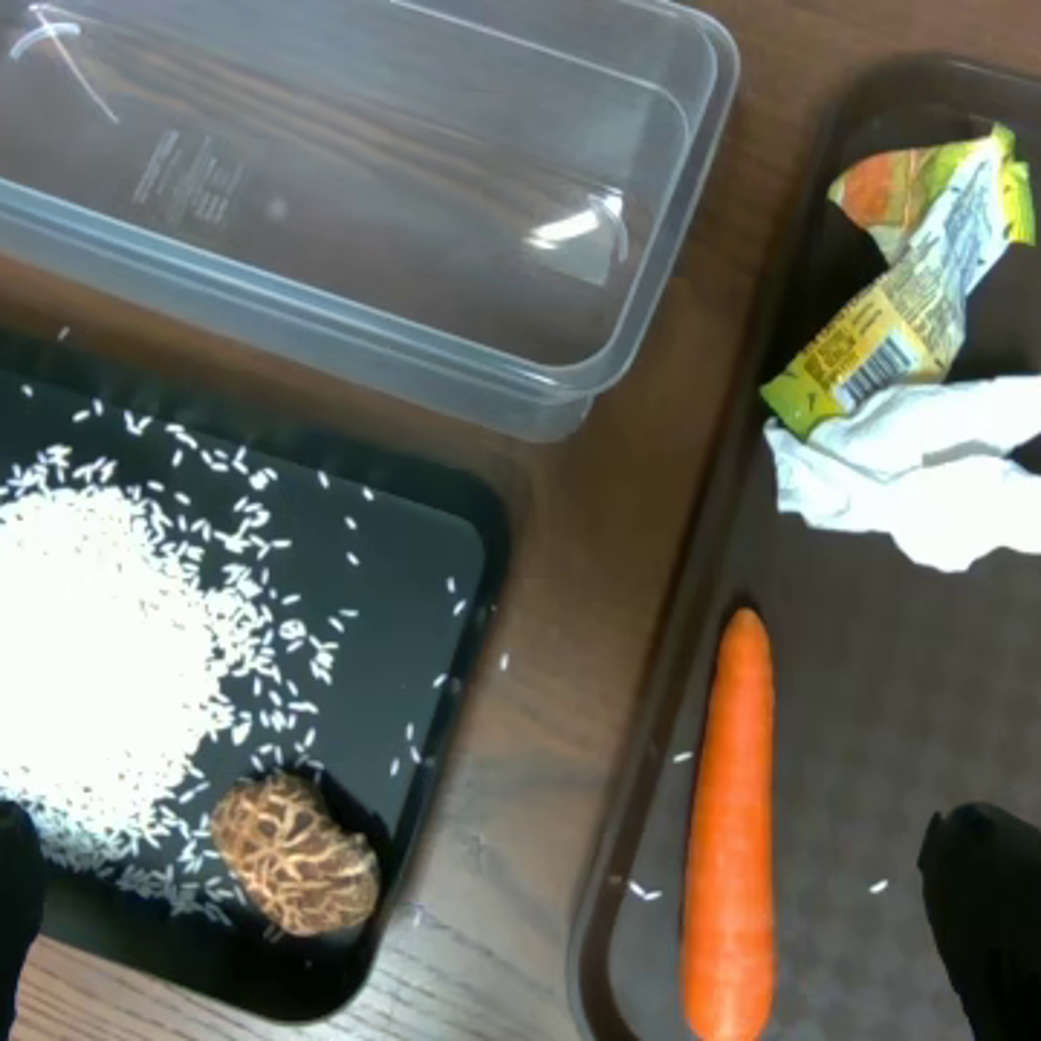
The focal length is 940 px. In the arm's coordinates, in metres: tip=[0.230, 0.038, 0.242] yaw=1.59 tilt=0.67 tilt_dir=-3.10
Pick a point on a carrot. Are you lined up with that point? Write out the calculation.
Carrot: at (730, 958)
Where the gripper would land if it went straight down: (495, 760)
Error right in the picture ≈ 0.076 m
Error up in the picture ≈ -0.059 m
Picture right, in the arm's axes = (cos(yaw), sin(yaw)) = (cos(1.59), sin(1.59)) = (-0.019, 1.000)
Picture up, in the arm's axes = (-sin(yaw), cos(yaw)) = (-1.000, -0.019)
Move = error right · picture right + error up · picture up = 0.076 · (-0.019, 1.000) + (-0.059) · (-1.000, -0.019) = (0.058, 0.077) m
Target = tip + move = (0.230, 0.038) + (0.058, 0.077) = (0.288, 0.115) m
Length of the move = √(0.058² + 0.077²) = 0.096 m
Lined up (within 0.02 m)? 0.096 ≥ 0.02, so no
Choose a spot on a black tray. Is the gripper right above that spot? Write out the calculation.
Black tray: at (293, 981)
Where the gripper would land if it went straight down: (495, 760)
Error right in the picture ≈ -0.068 m
Error up in the picture ≈ -0.075 m
Picture right, in the arm's axes = (cos(yaw), sin(yaw)) = (cos(1.59), sin(1.59)) = (-0.019, 1.000)
Picture up, in the arm's axes = (-sin(yaw), cos(yaw)) = (-1.000, -0.019)
Move = error right · picture right + error up · picture up = -0.068 · (-0.019, 1.000) + (-0.075) · (-1.000, -0.019) = (0.076, -0.067) m
Target = tip + move = (0.230, 0.038) + (0.076, -0.067) = (0.306, -0.029) m
Length of the move = √(0.076² + (-0.067)²) = 0.101 m
Lined up (within 0.02 m)? 0.101 ≥ 0.02, so no
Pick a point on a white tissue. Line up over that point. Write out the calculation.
White tissue: at (897, 472)
Where the gripper would land if it went straight down: (495, 760)
Error right in the picture ≈ 0.139 m
Error up in the picture ≈ 0.100 m
Picture right, in the arm's axes = (cos(yaw), sin(yaw)) = (cos(1.59), sin(1.59)) = (-0.019, 1.000)
Picture up, in the arm's axes = (-sin(yaw), cos(yaw)) = (-1.000, -0.019)
Move = error right · picture right + error up · picture up = 0.139 · (-0.019, 1.000) + 0.100 · (-1.000, -0.019) = (-0.103, 0.137) m
Target = tip + move = (0.230, 0.038) + (-0.103, 0.137) = (0.127, 0.175) m
Length of the move = √((-0.103)² + 0.137²) = 0.171 m
Lined up already (within 0.02 m)? 0.171 ≥ 0.02, so no
